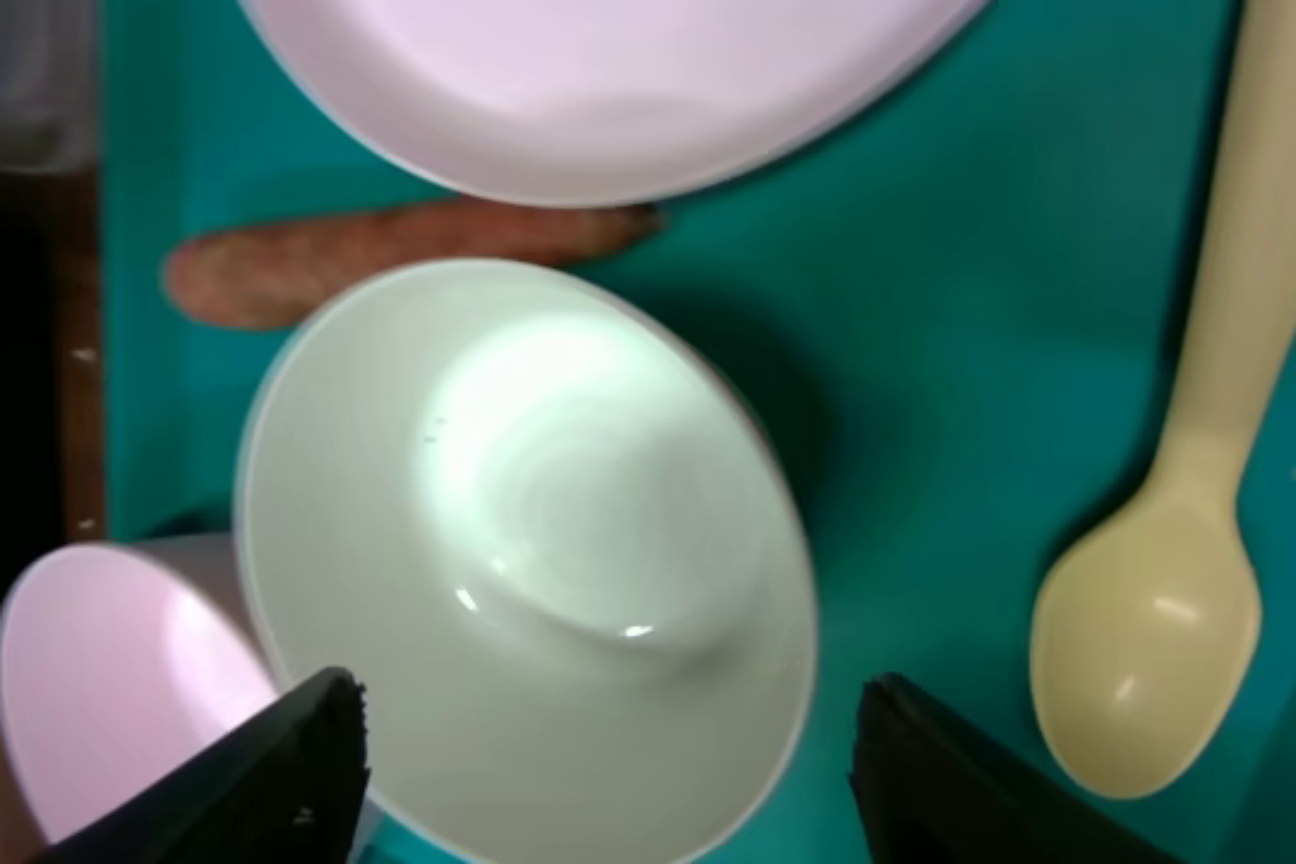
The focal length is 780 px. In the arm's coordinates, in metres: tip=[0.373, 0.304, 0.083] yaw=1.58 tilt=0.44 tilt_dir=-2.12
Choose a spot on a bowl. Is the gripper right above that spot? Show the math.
Bowl: at (522, 538)
Going straight down, the gripper lands at: (742, 530)
Error right in the image: about -0.052 m
Error up in the image: about -0.009 m
Image right, in the arm's axes = (cos(yaw), sin(yaw)) = (cos(1.58), sin(1.58)) = (-0.009, 1.000)
Image up, in the arm's axes = (-sin(yaw), cos(yaw)) = (-1.000, -0.009)
Move = error right * image right + error up * image up = -0.052 * (-0.009, 1.000) + (-0.009) * (-1.000, -0.009) = (0.009, -0.052) m
Goal = tip + move = (0.373, 0.304) + (0.009, -0.052) = (0.382, 0.252) m
Distance to move = sqrt(0.009^2 + (-0.052)^2) = 0.053 m
Lined up (within 0.02 m)? 0.053 >= 0.02, so no
